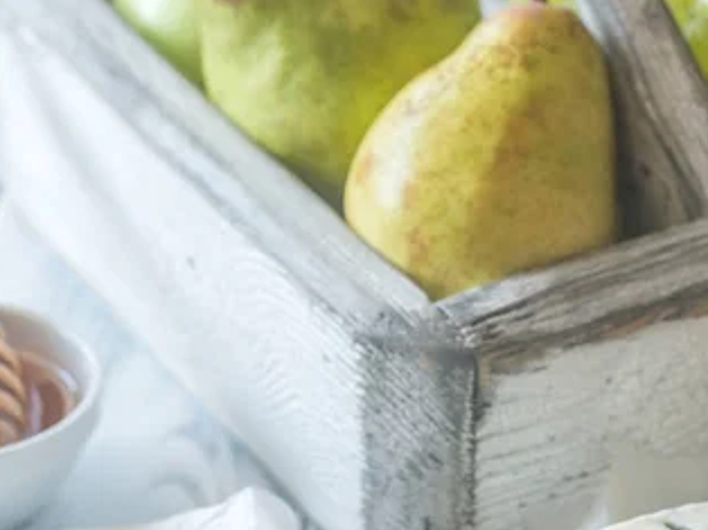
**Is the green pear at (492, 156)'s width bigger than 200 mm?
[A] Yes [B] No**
[B]

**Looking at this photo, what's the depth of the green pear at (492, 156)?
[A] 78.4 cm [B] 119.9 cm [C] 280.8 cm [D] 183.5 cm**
[A]

